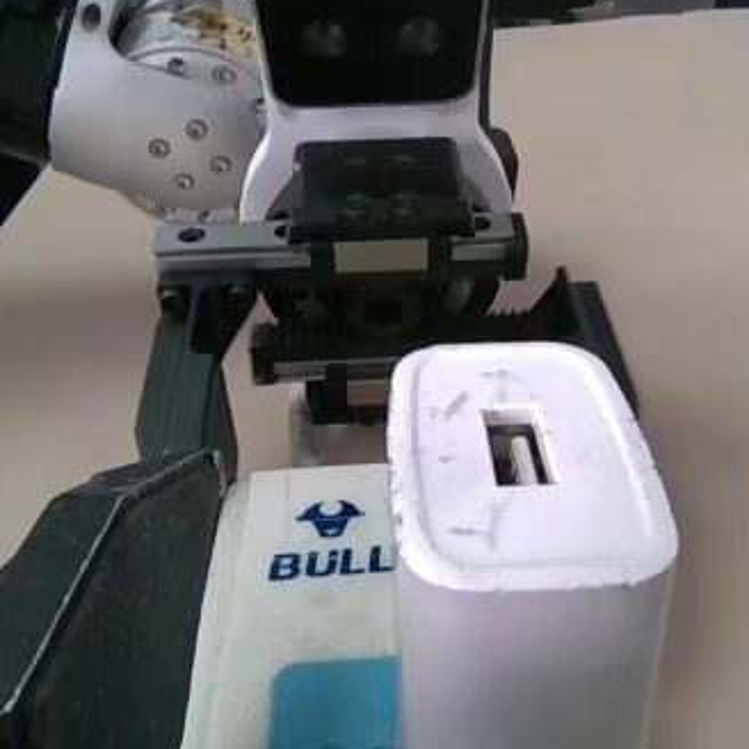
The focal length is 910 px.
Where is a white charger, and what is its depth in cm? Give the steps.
Position in the image: (533, 597)
Opposite edges: (399, 629), (662, 620)
Apparent size = sqrt((662 - 399)^2 + (629 - 620)^2) = 263 px
Real size: about 2.2 cm
Distance = focal length * real size / apparent size = 910 * 2.2 / 263 = 7.6 cm
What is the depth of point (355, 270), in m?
0.189
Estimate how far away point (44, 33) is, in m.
0.239
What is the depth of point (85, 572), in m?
0.067
